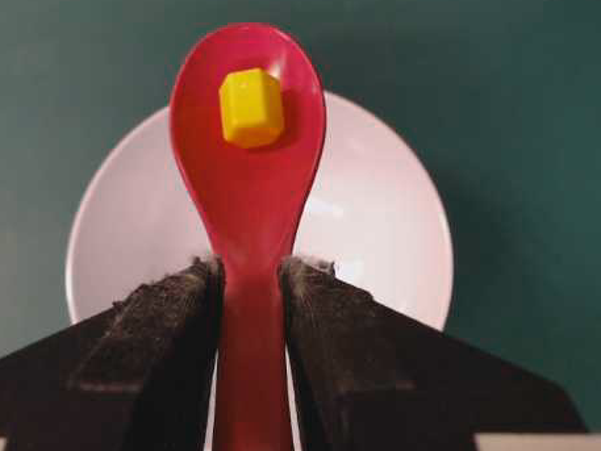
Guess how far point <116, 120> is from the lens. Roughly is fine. 43 cm.
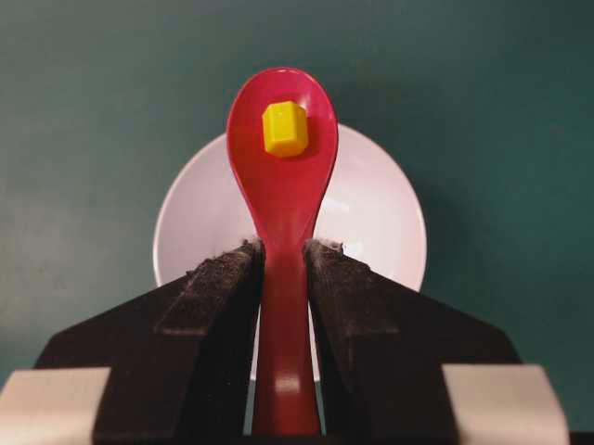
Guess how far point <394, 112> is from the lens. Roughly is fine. 43 cm.
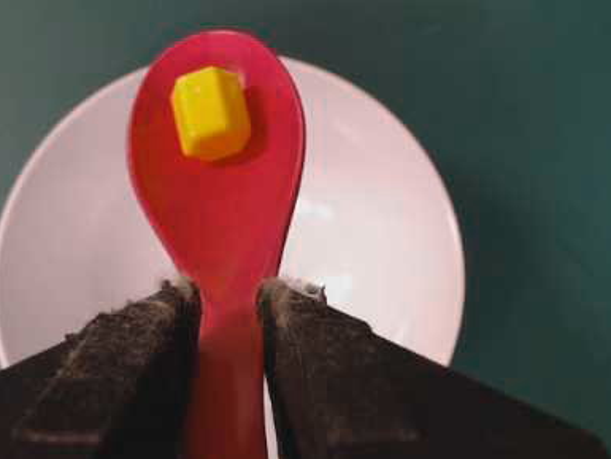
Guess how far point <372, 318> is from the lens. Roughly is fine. 38 cm.
